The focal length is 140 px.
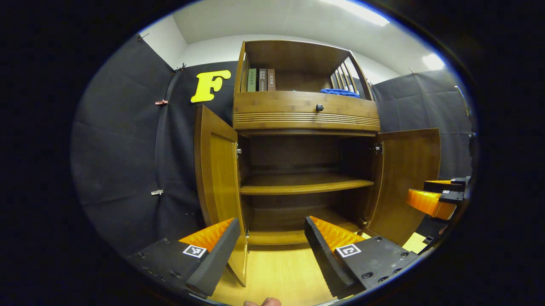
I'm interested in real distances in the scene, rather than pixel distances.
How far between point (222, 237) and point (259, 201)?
737 millimetres

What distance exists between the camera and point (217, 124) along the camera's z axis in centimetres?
21.7

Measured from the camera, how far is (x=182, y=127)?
2.587 feet

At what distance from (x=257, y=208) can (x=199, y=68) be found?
130.7cm

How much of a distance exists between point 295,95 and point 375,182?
490mm

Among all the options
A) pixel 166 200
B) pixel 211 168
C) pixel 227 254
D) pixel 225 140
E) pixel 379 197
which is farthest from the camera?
pixel 166 200

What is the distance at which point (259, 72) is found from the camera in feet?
2.040

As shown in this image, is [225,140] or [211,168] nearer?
[211,168]

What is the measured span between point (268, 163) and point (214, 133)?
573mm

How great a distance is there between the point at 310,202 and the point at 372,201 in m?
0.426

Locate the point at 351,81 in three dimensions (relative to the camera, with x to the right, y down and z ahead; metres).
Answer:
(0.418, -0.449, 0.531)

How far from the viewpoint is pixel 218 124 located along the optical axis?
219 mm

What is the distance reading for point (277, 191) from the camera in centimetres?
43.0

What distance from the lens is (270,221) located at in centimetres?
66.9

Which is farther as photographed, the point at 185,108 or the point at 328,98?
the point at 185,108

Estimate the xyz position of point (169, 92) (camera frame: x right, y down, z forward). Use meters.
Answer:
(-0.812, -0.567, 0.738)

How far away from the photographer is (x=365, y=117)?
0.408m

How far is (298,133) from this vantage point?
42.6cm

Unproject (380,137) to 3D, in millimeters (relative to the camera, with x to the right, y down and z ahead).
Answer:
(414, -80, 400)

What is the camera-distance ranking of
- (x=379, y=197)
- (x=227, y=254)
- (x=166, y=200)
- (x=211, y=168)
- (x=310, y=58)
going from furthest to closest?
(x=166, y=200)
(x=310, y=58)
(x=379, y=197)
(x=211, y=168)
(x=227, y=254)

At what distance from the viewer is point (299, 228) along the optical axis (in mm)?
580

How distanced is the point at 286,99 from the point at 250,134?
0.593 feet

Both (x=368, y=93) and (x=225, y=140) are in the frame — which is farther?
(x=368, y=93)
